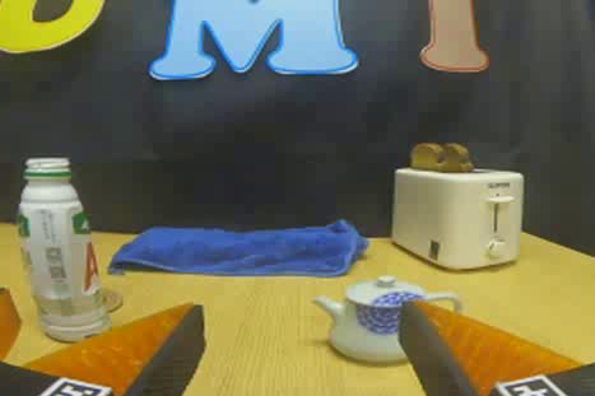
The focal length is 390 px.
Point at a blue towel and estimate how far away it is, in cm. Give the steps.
Location: (317, 250)
Edges: (121, 248), (366, 248)
Span in the image = 366 − 121 = 245 px
Actual span ≈ 37.3 cm
Distance = focal length × actual span / span in the image = 390 × 37.3 / 245 = 59.4 cm
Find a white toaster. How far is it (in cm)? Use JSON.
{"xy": [459, 208], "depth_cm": 48.6}
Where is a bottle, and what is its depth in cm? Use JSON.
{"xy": [51, 224], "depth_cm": 26.8}
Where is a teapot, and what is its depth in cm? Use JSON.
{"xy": [362, 320], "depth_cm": 28.1}
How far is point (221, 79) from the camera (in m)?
0.67
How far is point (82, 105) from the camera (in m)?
0.69
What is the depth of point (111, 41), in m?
0.67
